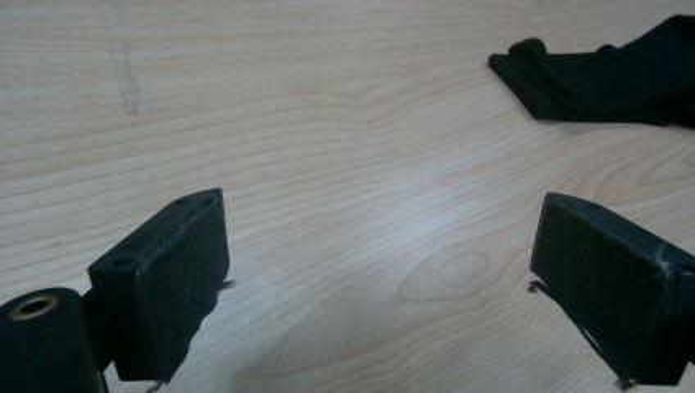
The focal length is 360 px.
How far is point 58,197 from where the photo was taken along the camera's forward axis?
0.136m

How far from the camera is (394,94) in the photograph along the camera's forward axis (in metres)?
0.220

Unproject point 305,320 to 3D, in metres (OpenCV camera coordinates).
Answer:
(-0.013, 0.041, 0.118)

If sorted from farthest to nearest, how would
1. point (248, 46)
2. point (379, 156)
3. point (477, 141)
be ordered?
point (248, 46)
point (477, 141)
point (379, 156)

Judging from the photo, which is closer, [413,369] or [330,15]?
[413,369]

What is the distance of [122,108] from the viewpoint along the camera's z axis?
17.5 centimetres

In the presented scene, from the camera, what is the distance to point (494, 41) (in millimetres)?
293

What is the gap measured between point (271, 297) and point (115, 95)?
14.0 cm

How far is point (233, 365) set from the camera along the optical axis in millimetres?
106

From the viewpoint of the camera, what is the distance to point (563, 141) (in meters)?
0.211

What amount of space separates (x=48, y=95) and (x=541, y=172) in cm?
25.4

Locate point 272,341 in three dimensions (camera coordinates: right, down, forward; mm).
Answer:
(-23, 46, 112)

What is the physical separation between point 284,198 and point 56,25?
0.196 metres

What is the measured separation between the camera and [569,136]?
0.216 metres

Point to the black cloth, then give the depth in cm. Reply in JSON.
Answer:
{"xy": [605, 77], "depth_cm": 25.9}

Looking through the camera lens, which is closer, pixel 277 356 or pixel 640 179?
pixel 277 356

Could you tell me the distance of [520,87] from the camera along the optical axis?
0.238m

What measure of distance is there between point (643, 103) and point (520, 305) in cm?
19.5
